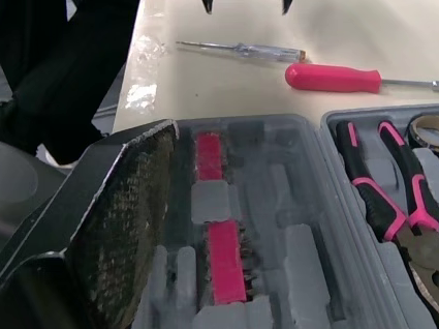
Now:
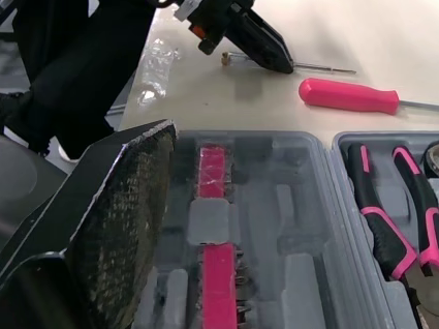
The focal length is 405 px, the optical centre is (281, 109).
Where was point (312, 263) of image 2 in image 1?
[310, 232]
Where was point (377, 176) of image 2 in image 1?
[365, 150]
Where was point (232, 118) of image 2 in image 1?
[224, 106]
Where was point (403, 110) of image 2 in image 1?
[385, 87]
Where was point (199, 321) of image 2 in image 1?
[210, 290]
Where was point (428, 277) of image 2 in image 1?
[417, 236]
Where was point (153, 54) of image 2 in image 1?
[140, 50]
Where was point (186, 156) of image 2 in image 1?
[182, 145]
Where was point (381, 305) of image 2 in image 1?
[376, 264]
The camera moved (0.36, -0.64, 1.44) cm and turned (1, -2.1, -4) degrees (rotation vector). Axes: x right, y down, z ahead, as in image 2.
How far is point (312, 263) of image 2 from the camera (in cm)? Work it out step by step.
In image 1: (310, 232)
Lens distortion: small
Without the rotation = (310, 232) rotated by (-1, 2.1, 4) degrees = (316, 242)
Parallax in y = 242 - 263 = -21 px
Pixels from centre = 242 - 109 = 133 px
Depth = (focal length * move down - pixels from centre * move ahead) / parallax = (405 * (-0.64) - 133 * 1.44) / (-21) = (-259.2 - 191.52) / (-21) = -450.72 / (-21) = 21.5 cm
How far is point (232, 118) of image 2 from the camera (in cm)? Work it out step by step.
In image 1: (224, 106)
Lens distortion: small
Without the rotation = (224, 106) rotated by (-1, 2.1, 4) degrees = (239, 110)
Parallax in y = 110 - 118 = -8 px, too small to triangulate
Estimated depth ≈ 32.8 cm
